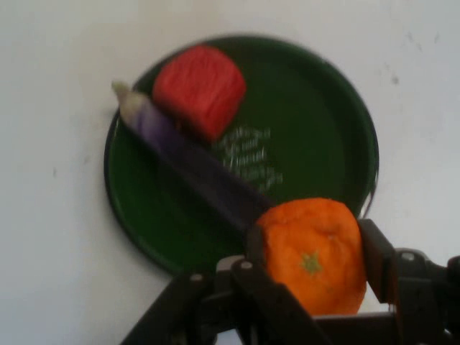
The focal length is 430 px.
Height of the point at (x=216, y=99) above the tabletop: 0.056 m
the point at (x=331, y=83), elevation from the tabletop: 0.024 m
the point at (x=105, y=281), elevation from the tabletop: 0.000 m
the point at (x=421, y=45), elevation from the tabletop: 0.000 m
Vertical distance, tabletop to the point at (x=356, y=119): 0.027 m
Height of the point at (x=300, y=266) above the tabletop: 0.202 m
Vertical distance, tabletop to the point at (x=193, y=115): 0.056 m
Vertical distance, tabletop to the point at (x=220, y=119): 0.042 m
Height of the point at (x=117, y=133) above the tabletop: 0.028 m
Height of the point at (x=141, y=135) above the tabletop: 0.038 m
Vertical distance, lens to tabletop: 0.366 m
